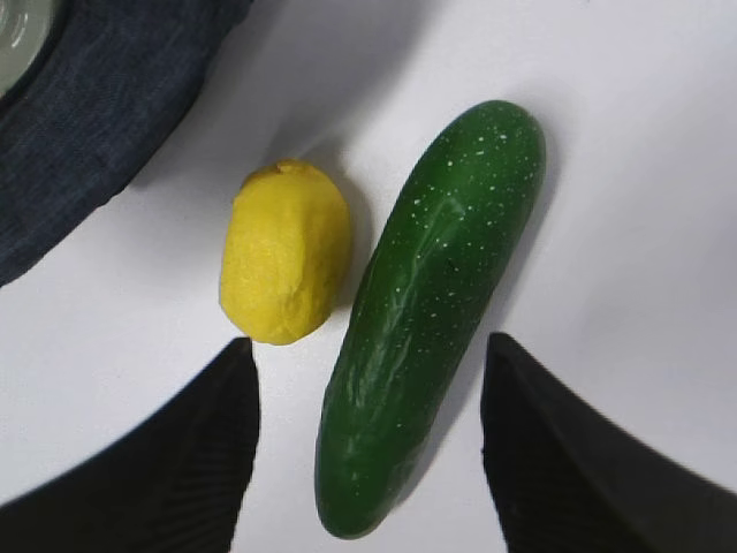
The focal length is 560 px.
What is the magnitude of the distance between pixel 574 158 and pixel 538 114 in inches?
0.78

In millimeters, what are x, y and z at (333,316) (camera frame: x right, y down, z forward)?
(-16, 25, 233)

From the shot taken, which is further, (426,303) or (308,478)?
(308,478)

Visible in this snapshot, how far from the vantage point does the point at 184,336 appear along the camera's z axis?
26.2 centimetres

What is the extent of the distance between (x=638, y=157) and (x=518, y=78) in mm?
49

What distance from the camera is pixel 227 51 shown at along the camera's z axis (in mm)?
242

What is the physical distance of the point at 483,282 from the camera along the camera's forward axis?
179mm

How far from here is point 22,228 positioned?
0.16 m

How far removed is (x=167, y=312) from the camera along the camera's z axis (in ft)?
0.87

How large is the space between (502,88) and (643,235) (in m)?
0.07

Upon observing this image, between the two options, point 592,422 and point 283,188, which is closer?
point 592,422

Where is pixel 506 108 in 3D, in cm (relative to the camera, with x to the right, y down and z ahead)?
(4.1, -4.5, 17.2)

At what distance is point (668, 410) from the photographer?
0.631ft

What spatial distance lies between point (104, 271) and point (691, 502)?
270 mm

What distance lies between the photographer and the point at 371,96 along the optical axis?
0.724ft

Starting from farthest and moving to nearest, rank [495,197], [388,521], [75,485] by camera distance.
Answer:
1. [388,521]
2. [495,197]
3. [75,485]

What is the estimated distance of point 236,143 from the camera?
244 millimetres

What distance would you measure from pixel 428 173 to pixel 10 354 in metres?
0.26

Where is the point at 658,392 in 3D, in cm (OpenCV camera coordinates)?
(9.7, 4.6, 19.3)

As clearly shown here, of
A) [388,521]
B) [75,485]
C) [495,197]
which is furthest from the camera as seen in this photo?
[388,521]

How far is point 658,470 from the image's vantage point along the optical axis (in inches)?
2.82

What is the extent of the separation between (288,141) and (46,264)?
0.495ft

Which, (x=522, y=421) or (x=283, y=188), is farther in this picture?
(x=283, y=188)
